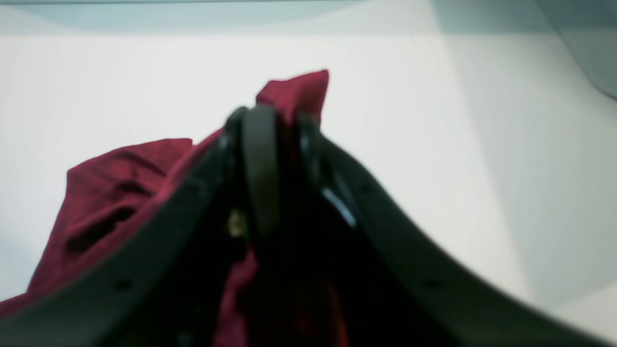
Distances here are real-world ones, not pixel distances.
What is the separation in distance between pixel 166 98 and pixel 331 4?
231 millimetres

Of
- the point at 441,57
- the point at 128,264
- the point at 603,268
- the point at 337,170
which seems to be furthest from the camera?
the point at 441,57

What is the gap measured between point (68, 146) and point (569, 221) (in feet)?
1.312

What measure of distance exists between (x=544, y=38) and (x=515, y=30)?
2.8 cm

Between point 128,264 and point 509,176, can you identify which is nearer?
point 128,264

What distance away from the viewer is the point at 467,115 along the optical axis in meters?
0.324

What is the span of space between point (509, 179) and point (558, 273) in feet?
0.238

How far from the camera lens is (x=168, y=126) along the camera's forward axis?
12.65 inches

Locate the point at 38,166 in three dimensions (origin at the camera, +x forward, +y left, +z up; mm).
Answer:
(296, 232, 6)

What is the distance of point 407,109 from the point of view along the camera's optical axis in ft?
1.082

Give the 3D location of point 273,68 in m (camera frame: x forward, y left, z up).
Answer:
(0.368, 0.037, 0.109)

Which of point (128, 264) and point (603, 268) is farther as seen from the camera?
point (603, 268)

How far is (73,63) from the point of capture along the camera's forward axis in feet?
1.245

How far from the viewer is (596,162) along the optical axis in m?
0.294

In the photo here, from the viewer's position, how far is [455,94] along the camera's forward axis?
1.118 feet

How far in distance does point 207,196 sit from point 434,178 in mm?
236

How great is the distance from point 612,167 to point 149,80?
0.411 m

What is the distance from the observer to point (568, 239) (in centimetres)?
25.6

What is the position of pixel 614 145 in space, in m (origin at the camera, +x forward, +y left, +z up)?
(0.304, -0.243, 0.023)

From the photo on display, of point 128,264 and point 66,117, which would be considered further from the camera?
point 66,117

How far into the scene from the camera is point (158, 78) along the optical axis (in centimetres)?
36.2

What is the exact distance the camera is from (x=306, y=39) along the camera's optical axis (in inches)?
15.56

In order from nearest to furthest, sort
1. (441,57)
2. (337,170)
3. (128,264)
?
1. (128,264)
2. (337,170)
3. (441,57)
